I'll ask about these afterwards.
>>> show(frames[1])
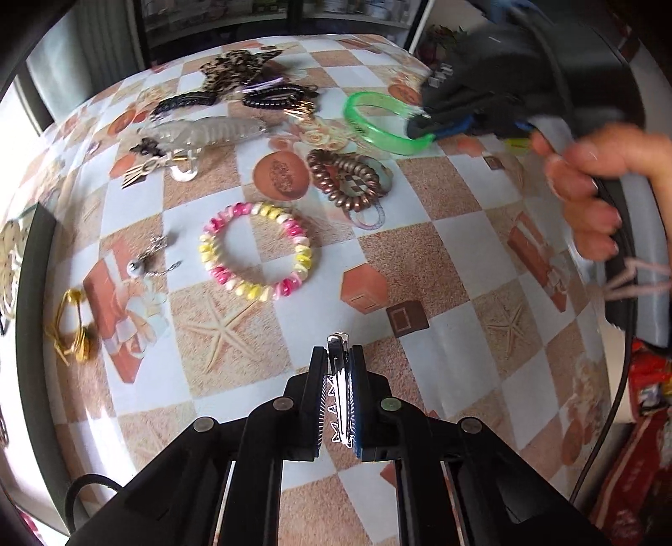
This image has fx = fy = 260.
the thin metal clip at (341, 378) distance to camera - 0.115 meters
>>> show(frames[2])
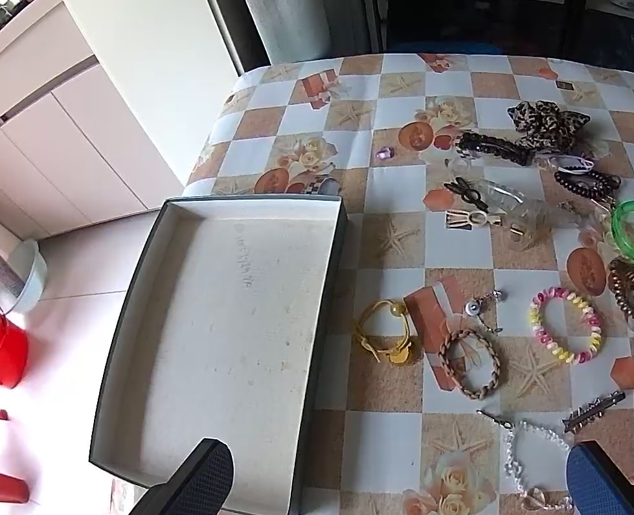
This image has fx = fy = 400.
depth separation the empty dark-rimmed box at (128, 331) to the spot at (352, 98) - 0.140 meters
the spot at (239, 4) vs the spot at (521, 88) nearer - the spot at (521, 88)
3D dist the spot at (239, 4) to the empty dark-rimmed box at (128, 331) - 0.509 meters
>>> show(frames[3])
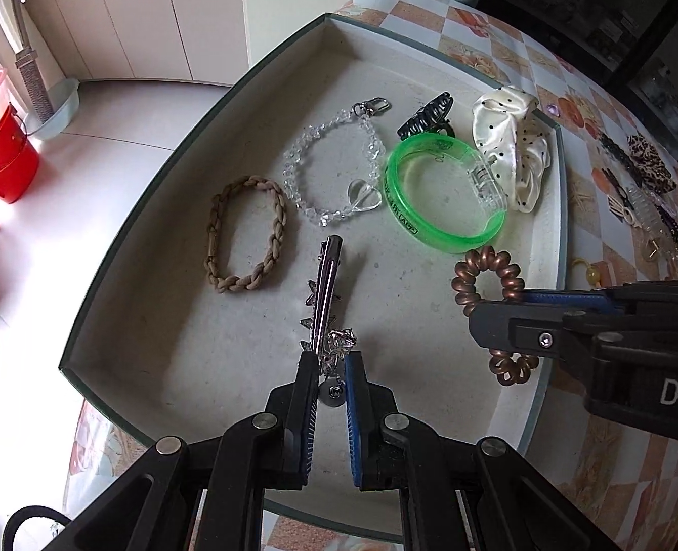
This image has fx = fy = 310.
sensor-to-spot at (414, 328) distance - 0.151 meters
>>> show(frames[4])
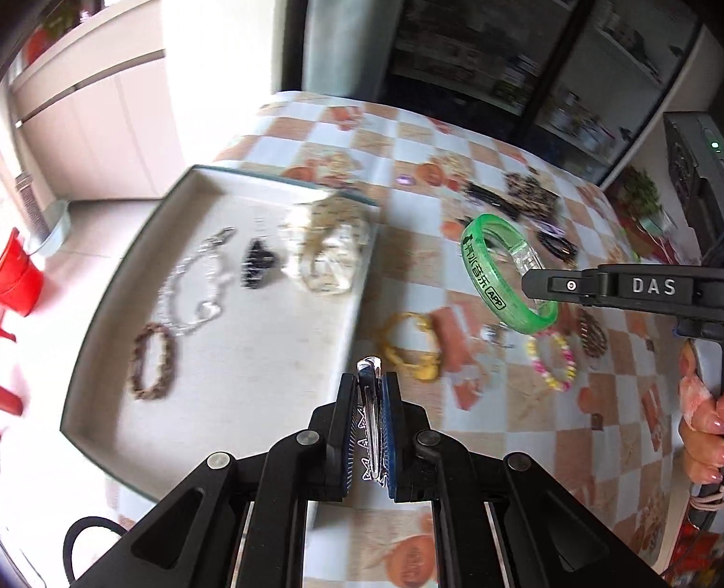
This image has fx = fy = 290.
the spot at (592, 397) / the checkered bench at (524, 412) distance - 0.112 meters
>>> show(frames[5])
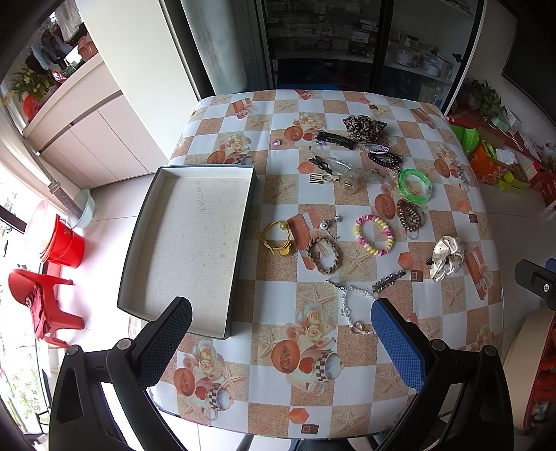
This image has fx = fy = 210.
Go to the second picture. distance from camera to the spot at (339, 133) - 0.482 meters
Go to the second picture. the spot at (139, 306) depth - 0.396 meters
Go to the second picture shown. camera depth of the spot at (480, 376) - 0.293 meters
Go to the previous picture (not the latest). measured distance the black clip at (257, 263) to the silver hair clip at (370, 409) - 0.165 meters
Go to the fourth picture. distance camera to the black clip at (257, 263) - 0.231 meters
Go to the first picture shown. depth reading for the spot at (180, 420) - 0.114 meters
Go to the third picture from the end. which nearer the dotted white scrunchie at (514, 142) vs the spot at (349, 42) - the dotted white scrunchie at (514, 142)
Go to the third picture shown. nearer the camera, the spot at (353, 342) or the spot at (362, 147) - the spot at (353, 342)
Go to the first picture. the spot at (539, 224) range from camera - 0.203 meters
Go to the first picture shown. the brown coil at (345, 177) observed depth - 0.185 meters
